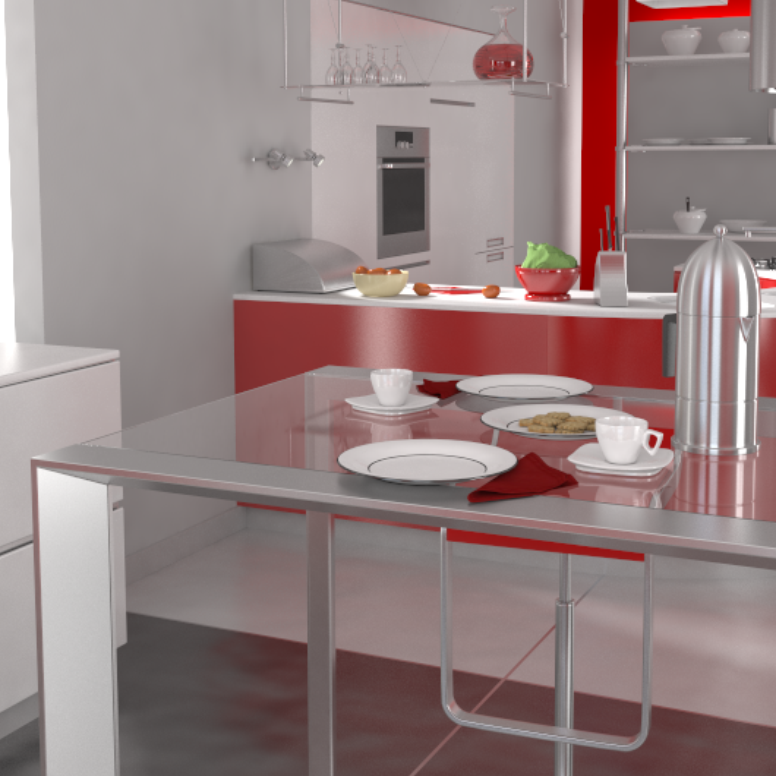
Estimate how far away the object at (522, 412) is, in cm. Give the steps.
Endpoints: (482, 414), (613, 414)
True span ~ 18.0 cm
Apparent span = 613 - 482 = 131 px
Focal length ~ 1300 px
Depth = focal length * true span / apparent span = 1300 * 18.0 / 131 = 178.6 cm
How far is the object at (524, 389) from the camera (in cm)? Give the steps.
Endpoints: (456, 383), (591, 389)
True span ~ 21.2 cm
Apparent span = sqrt((591 - 456)**2 + (389 - 383)**2) = 135 px
Depth = focal length * true span / apparent span = 1300 * 21.2 / 135 = 204.1 cm
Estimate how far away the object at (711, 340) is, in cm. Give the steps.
Endpoints: (720, 225), (715, 455)
True span ~ 29.6 cm
Apparent span = sqrt((720 - 715)**2 + (455 - 225)**2) = 230 px
Depth = focal length * true span / apparent span = 1300 * 29.6 / 230 = 167.3 cm
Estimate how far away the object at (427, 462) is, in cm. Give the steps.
Endpoints: (338, 462), (516, 462)
True span ~ 21.3 cm
Apparent span = 516 - 338 = 178 px
Depth = focal length * true span / apparent span = 1300 * 21.3 / 178 = 155.6 cm
